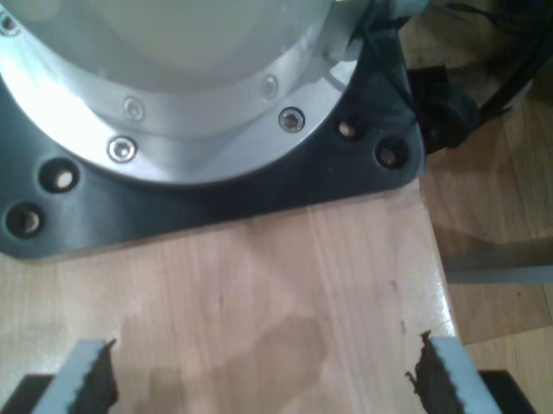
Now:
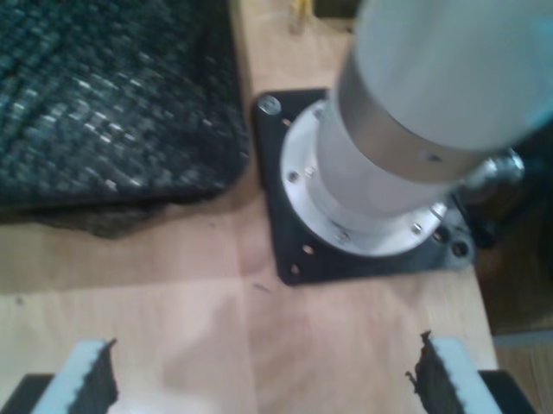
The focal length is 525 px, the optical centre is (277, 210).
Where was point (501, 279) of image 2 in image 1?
[501, 178]
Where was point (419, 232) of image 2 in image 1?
[298, 124]
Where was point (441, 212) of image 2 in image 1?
[345, 78]
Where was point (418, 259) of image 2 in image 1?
[303, 180]
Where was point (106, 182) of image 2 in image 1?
out of view
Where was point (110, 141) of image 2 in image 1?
out of view
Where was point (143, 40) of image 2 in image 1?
out of view
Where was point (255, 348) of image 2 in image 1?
out of view
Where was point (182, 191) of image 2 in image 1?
out of view
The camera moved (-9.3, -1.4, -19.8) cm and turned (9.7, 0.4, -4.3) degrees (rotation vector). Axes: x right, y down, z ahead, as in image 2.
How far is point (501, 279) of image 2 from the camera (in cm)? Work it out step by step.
Match in image 1: (501, 178)
Lens distortion: small
Without the rotation = (501, 178) rotated by (-9.7, -0.4, 4.3) degrees = (497, 284)
Disparity in y = 284 - 279 = 5 px, too small to triangulate
Depth by eye ≈ 121.9 cm
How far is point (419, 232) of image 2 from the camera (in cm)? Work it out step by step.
Match in image 1: (298, 124)
Lens distortion: small
Without the rotation = (298, 124) rotated by (-9.7, -0.4, 4.3) degrees = (297, 215)
Disparity in x = 297 - 419 = -122 px
Pixels from centre = 297 - 277 = 20 px
Depth = (focal length * move right - pixels from centre * move ahead) / disparity = (525 * (-9.3) - 20 * (-19.8)) / (-122) = (-4882.5 - (-396)) / (-122) = -4486.5 / (-122) = 36.8 cm
